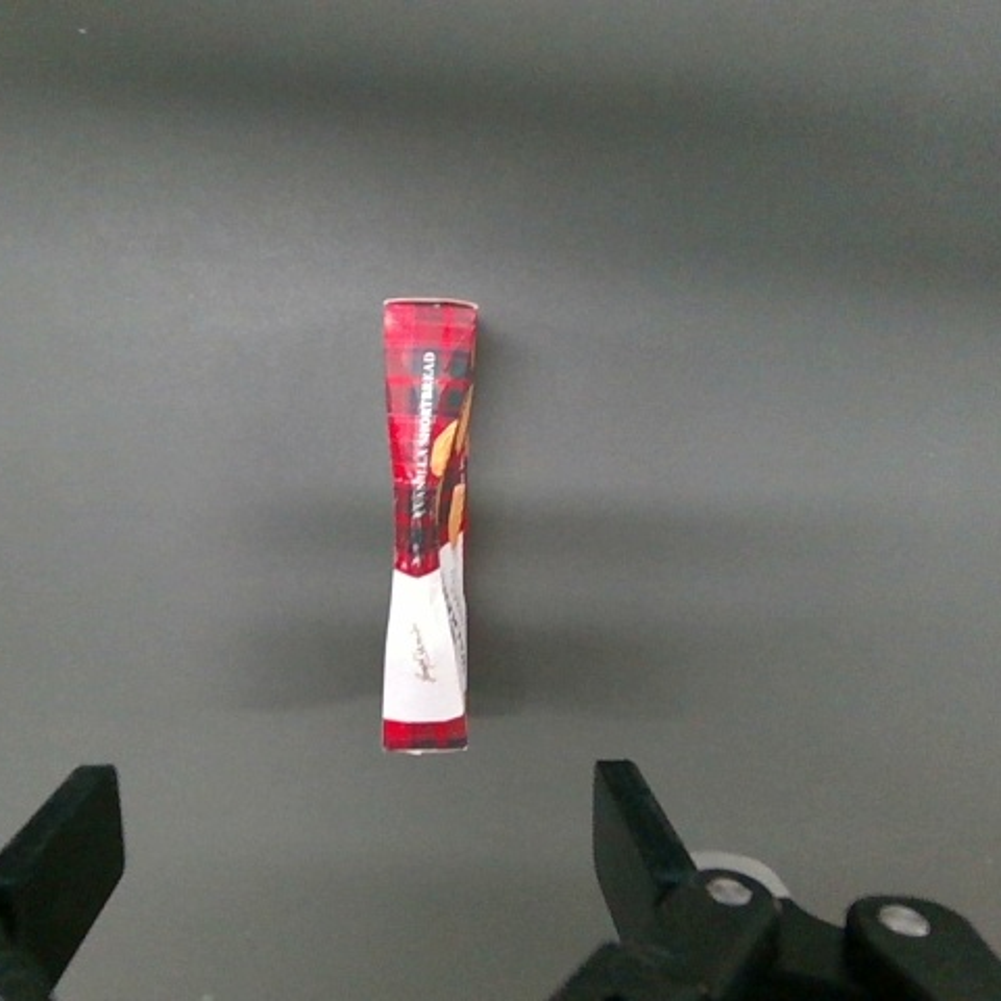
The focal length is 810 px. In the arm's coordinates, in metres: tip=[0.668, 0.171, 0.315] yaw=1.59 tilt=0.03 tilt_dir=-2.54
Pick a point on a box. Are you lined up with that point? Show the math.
Box: at (430, 524)
Going straight down, the gripper lands at: (389, 560)
Offset right in the image ~ 0.019 m
Offset up in the image ~ 0.018 m
Image right, in the arm's axes = (cos(yaw), sin(yaw)) = (cos(1.59), sin(1.59)) = (-0.019, 1.000)
Image up, in the arm's axes = (-sin(yaw), cos(yaw)) = (-1.000, -0.019)
Move = offset right * image right + offset up * image up = 0.019 * (-0.019, 1.000) + 0.018 * (-1.000, -0.019) = (-0.018, 0.019) m
New position = tip + move = (0.668, 0.171) + (-0.018, 0.019) = (0.650, 0.190) m
Distance to move = sqrt((-0.018)**2 + 0.019**2) = 0.026 m
Lined up (within 0.02 m)? 0.026 >= 0.02, so no
